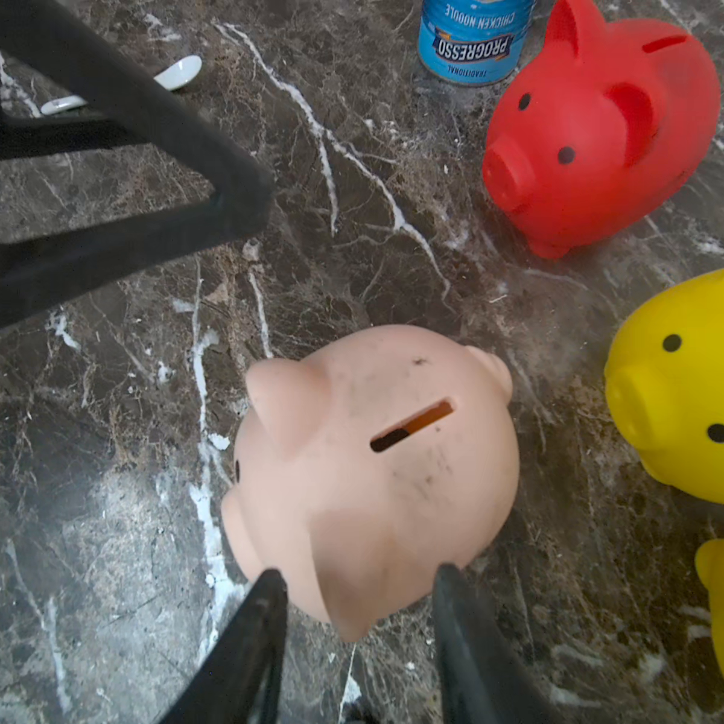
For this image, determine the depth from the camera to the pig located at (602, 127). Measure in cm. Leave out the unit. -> 18.9
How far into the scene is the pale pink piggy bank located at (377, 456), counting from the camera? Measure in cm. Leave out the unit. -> 12.1
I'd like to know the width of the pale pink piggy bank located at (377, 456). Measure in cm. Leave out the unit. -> 9.6
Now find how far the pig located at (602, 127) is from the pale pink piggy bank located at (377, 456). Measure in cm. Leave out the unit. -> 18.1
